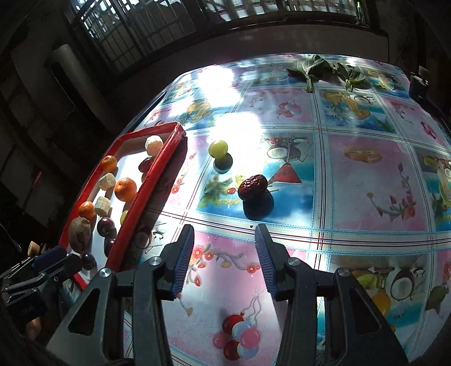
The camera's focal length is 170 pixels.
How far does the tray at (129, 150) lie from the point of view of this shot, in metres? 0.344 metres
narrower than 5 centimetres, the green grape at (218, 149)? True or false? true
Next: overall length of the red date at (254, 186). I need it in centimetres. 3.2 centimetres
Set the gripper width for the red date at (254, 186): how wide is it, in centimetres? 1.9 centimetres
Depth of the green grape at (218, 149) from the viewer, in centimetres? 21.3 centimetres
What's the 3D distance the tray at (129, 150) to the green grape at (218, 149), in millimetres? 246 millimetres
